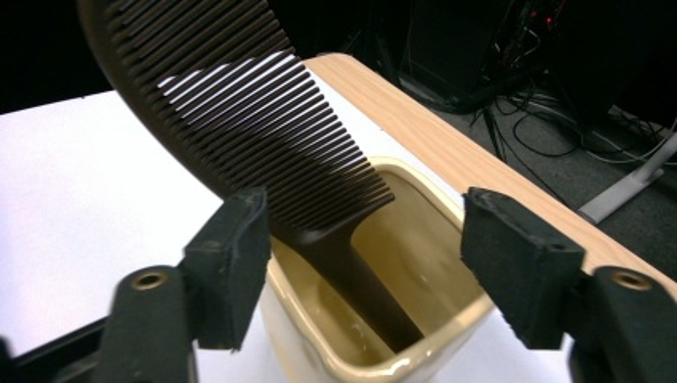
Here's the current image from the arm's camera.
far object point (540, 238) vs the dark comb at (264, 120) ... The dark comb at (264, 120)
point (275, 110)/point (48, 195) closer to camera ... Point (275, 110)
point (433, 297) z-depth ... 6.9 inches
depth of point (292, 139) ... 3.9 inches
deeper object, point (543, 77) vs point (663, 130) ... Point (543, 77)
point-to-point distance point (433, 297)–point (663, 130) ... 68.3 inches
